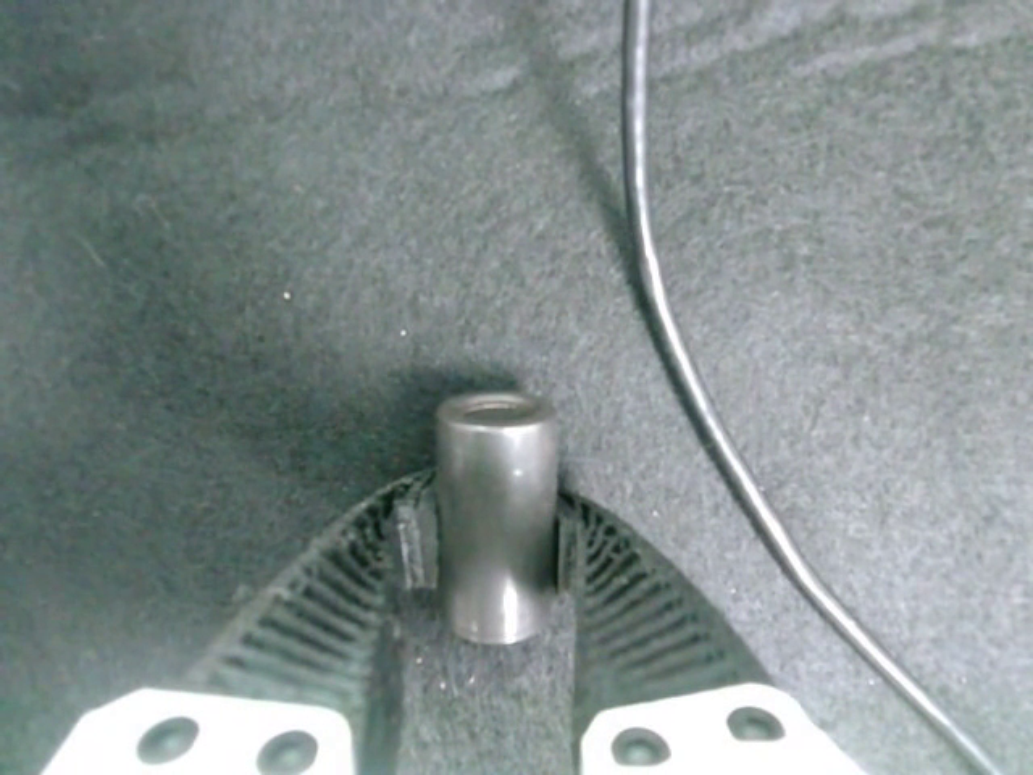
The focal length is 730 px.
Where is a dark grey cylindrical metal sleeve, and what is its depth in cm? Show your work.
Location: (496, 515)
Endpoints: (496, 393), (496, 643)
Size in pixels = 643 − 393 = 250 px
Real size ≈ 3.9 cm
Distance from the camera = focal length × real size / size in pixels = 730 × 3.9 / 250 = 11.4 cm
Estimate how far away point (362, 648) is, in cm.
8.7
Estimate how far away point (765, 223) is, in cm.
12.2
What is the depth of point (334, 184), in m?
0.122
